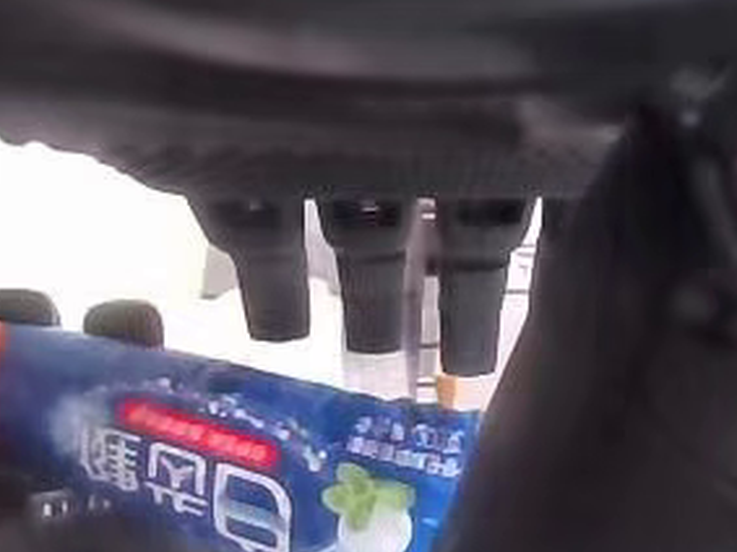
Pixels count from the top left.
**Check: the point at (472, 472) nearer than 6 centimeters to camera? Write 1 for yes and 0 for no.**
0

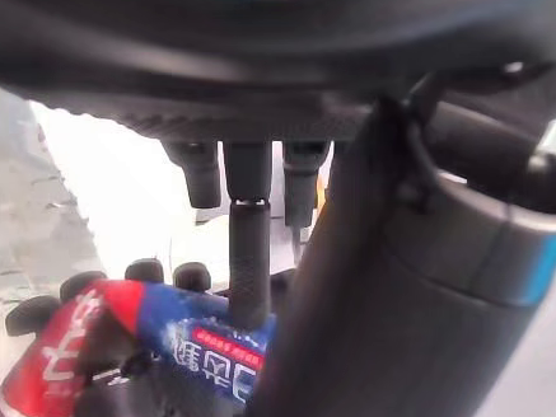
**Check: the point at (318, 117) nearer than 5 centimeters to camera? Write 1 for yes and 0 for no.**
0

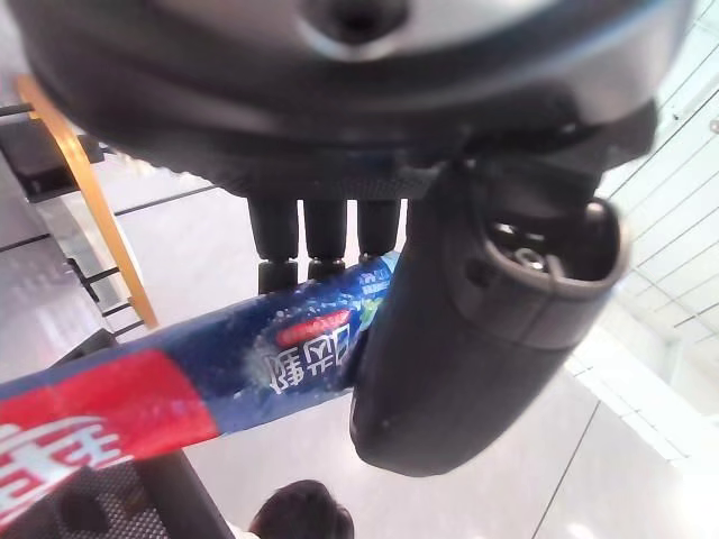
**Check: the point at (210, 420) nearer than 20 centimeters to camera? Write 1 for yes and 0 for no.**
1

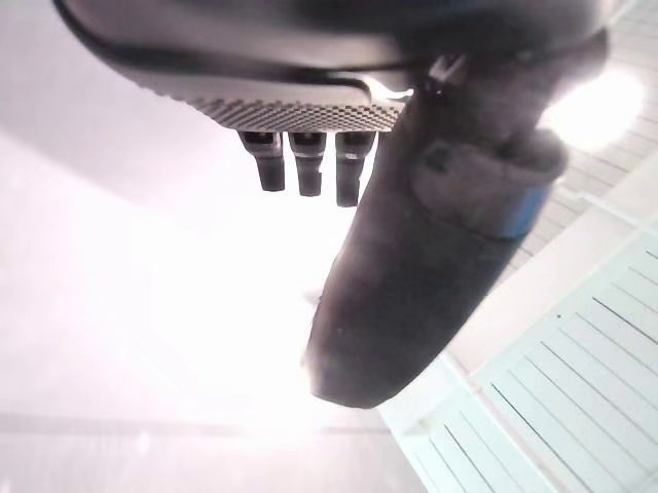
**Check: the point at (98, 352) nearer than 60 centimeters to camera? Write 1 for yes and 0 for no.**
1

